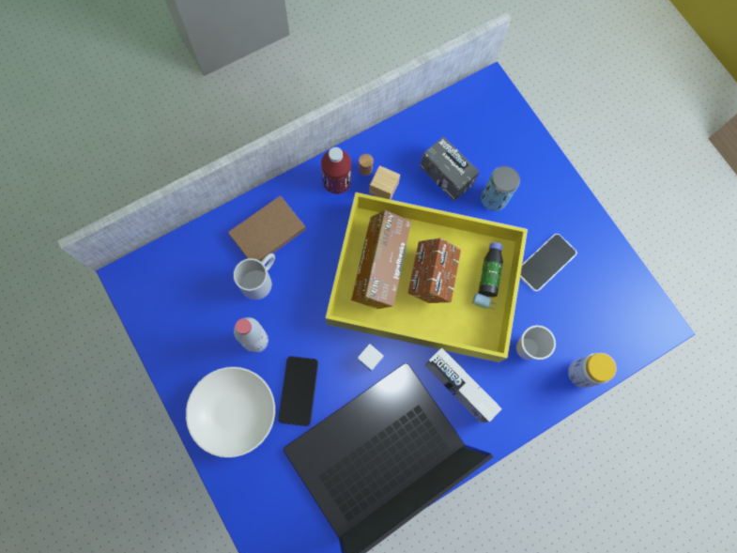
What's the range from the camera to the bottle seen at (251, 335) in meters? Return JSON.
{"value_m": 1.28}
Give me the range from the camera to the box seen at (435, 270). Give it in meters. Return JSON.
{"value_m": 1.38}
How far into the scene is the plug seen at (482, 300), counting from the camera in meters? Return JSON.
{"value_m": 1.44}
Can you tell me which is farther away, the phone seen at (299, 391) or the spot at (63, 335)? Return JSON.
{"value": "spot at (63, 335)"}
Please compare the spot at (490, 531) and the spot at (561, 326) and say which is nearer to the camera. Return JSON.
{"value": "spot at (561, 326)"}
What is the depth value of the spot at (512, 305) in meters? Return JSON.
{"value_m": 1.39}
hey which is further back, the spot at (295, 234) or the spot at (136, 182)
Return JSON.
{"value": "spot at (136, 182)"}
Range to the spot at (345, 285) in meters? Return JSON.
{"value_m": 1.46}
